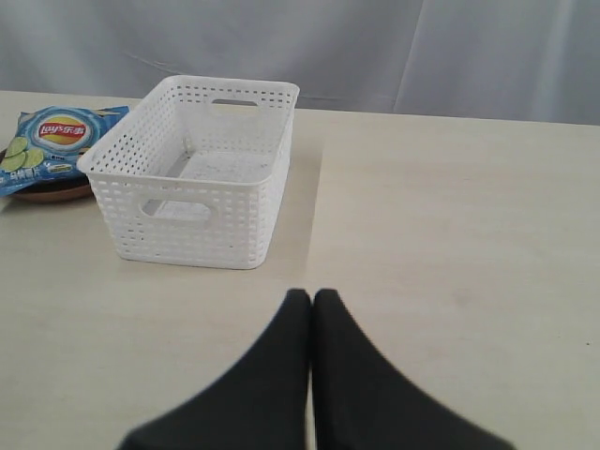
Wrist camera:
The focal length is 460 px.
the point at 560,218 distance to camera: 46.2cm
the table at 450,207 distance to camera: 47.5cm
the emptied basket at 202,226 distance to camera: 36.2cm
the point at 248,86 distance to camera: 50.7cm
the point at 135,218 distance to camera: 36.7cm
